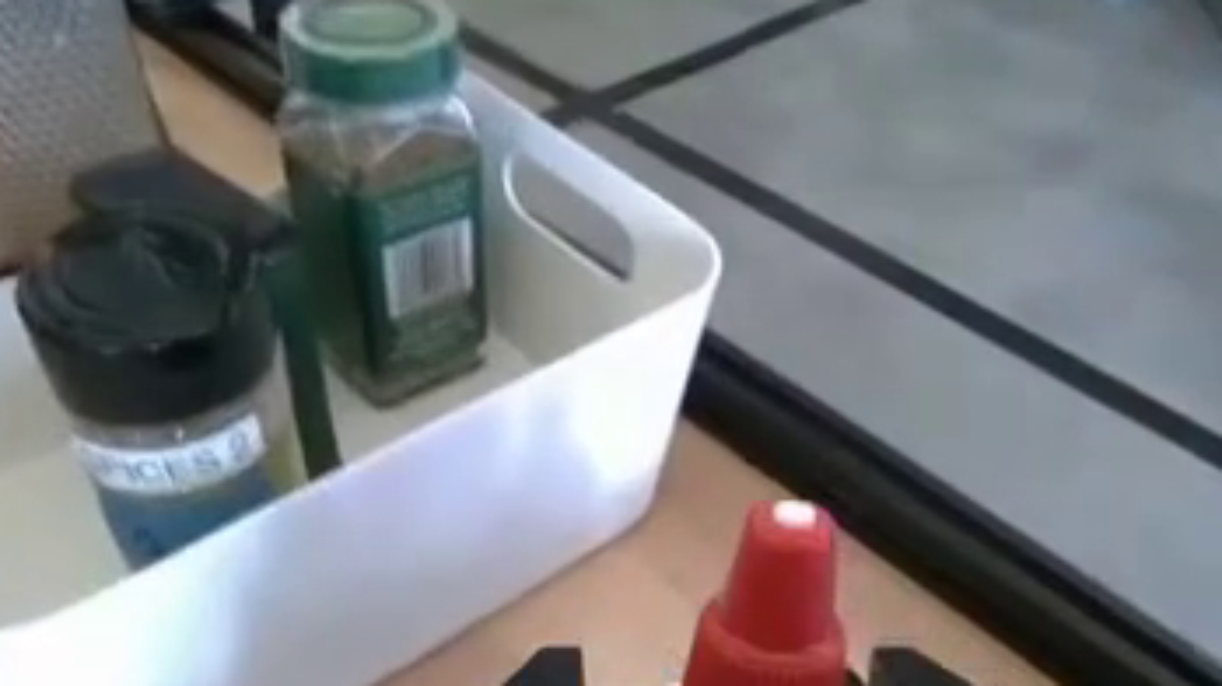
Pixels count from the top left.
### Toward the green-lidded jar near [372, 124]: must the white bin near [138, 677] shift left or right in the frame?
right

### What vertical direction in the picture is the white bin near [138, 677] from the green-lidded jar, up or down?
down

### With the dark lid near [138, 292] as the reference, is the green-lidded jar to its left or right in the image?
right

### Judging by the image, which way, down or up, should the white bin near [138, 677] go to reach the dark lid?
up

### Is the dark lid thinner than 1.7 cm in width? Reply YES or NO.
NO

